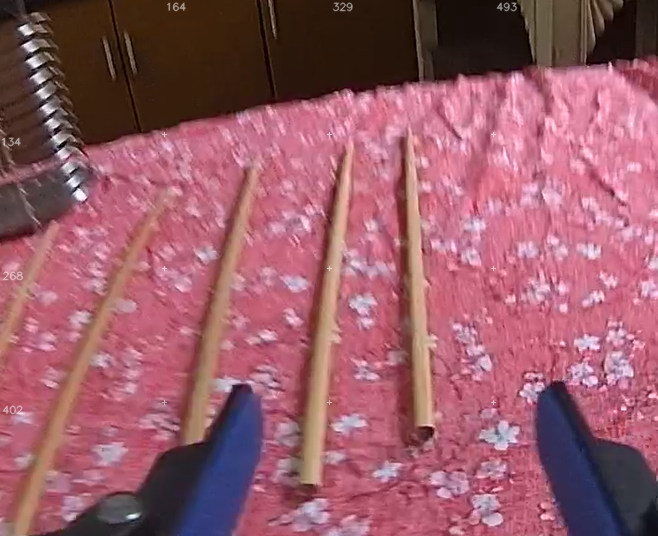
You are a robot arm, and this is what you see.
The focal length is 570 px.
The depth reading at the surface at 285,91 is 1485 mm.
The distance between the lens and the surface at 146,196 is 373 mm.
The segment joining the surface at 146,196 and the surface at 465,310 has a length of 237 mm.
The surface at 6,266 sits 325 mm from the camera.
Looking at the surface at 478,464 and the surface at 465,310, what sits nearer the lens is the surface at 478,464.
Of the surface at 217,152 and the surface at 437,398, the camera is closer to the surface at 437,398.
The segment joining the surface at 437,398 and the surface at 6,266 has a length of 281 mm.
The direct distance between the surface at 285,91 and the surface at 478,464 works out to 1426 mm.
